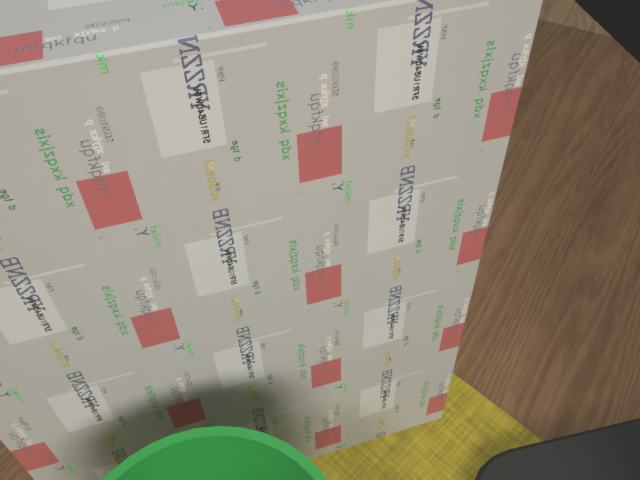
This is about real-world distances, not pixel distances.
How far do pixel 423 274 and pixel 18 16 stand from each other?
137 mm

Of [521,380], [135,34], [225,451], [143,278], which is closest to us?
[135,34]

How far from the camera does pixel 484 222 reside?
0.666 feet

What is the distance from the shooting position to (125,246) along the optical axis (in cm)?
16.4

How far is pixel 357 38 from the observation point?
142 mm

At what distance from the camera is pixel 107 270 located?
168 mm

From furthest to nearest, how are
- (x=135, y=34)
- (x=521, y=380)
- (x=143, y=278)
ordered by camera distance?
(x=521, y=380) > (x=143, y=278) > (x=135, y=34)

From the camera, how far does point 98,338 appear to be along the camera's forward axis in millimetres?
186

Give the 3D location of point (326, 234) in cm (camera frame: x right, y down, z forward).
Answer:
(0.2, -0.2, 18.4)

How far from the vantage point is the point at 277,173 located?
0.533 ft

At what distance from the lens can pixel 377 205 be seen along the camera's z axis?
182 millimetres

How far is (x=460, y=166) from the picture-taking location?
0.595ft

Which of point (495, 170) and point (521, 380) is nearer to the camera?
point (495, 170)

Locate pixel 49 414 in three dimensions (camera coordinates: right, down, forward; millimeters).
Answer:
(-86, 55, 205)

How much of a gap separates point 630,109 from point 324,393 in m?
0.338

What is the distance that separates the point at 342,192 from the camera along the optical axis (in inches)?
6.87

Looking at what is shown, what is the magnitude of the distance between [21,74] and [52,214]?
0.121 ft

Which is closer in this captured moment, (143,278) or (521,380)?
(143,278)

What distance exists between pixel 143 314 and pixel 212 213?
0.041m

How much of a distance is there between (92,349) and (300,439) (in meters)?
0.112

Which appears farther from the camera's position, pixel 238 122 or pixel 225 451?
pixel 225 451

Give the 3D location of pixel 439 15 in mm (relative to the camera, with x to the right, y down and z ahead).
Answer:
(27, -50, 144)

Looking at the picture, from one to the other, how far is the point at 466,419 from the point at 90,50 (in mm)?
237
